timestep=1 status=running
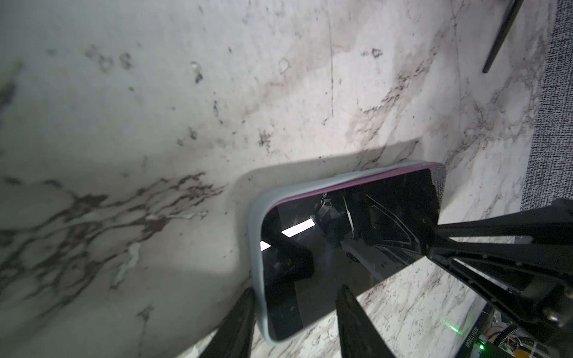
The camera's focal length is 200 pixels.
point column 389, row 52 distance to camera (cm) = 12
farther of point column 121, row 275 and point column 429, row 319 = point column 429, row 319
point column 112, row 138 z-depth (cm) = 6
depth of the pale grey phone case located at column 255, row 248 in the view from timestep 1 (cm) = 9
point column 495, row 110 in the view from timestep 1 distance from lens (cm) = 24
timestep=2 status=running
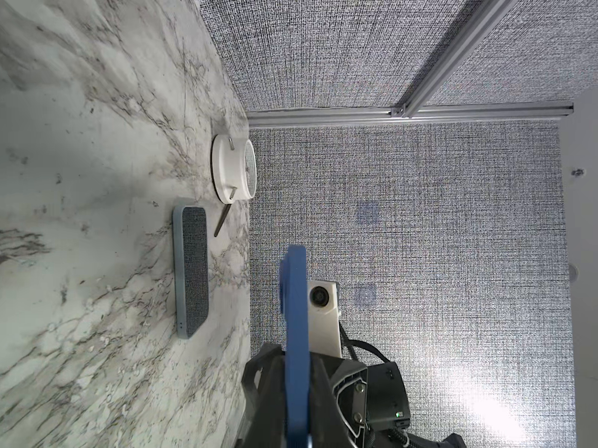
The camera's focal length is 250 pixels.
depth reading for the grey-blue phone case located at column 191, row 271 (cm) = 30
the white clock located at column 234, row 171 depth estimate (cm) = 41
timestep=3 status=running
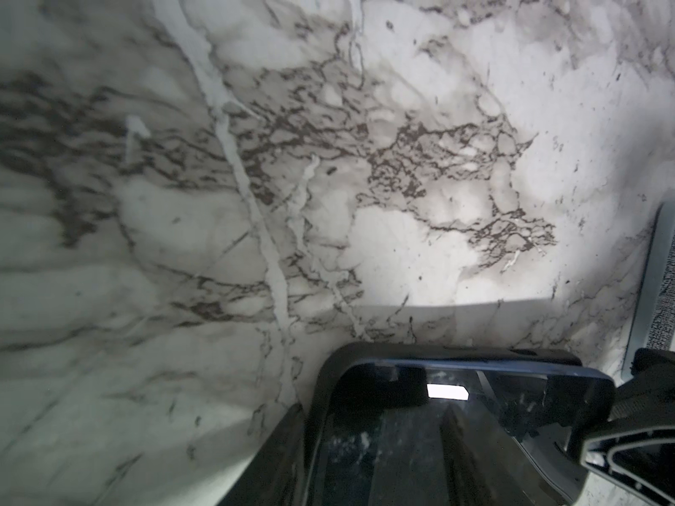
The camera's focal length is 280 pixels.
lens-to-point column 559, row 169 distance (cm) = 13
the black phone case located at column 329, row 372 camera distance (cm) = 9
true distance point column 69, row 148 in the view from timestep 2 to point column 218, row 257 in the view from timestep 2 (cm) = 29
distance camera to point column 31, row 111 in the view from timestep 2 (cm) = 13
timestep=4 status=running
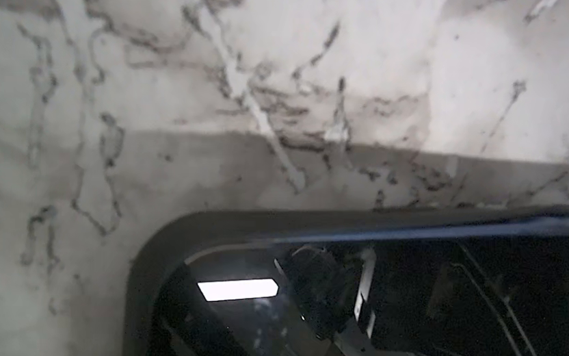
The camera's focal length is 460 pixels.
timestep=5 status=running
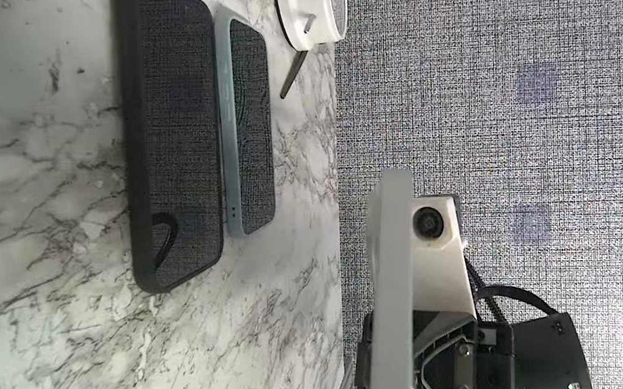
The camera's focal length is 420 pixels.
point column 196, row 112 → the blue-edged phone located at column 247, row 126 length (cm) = 7
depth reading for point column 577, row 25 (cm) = 65
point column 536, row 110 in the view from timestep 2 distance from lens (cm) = 76
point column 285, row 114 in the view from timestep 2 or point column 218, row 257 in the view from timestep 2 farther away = point column 285, row 114 in the view from timestep 2
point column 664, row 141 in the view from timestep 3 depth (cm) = 18
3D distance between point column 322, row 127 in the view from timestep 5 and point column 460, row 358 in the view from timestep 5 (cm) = 42
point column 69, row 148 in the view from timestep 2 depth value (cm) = 16
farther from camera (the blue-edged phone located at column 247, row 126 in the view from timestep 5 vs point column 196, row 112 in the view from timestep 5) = blue-edged phone located at column 247, row 126 in the view from timestep 5
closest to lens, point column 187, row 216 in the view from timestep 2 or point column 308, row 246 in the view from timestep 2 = point column 187, row 216 in the view from timestep 2
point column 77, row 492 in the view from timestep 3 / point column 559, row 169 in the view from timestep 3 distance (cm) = 21
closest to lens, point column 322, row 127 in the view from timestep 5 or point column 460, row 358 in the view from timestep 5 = point column 460, row 358 in the view from timestep 5
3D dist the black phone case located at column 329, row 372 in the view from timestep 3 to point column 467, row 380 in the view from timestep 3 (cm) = 5
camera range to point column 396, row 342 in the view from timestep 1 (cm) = 20
